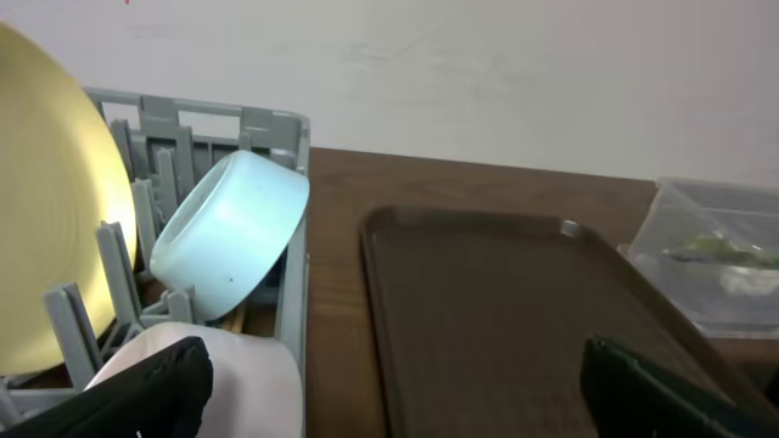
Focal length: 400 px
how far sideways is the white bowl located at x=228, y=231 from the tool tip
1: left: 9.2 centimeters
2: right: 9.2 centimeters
1: left: 9.2 centimeters
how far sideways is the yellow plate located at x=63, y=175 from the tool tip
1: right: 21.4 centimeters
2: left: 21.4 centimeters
2: left: 21.4 centimeters
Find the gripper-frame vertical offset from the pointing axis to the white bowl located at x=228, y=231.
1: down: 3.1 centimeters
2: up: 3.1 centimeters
1: down: 3.1 centimeters
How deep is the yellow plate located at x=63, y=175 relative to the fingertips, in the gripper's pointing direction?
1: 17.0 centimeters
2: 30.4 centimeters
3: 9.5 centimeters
1: 17.0 centimeters
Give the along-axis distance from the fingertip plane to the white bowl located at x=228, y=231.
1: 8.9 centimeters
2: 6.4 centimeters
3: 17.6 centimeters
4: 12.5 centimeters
4: 12.5 centimeters
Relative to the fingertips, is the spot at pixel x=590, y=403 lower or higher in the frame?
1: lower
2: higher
1: lower
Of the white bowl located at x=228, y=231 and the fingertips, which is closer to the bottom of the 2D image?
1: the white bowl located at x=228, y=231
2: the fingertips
2: the fingertips
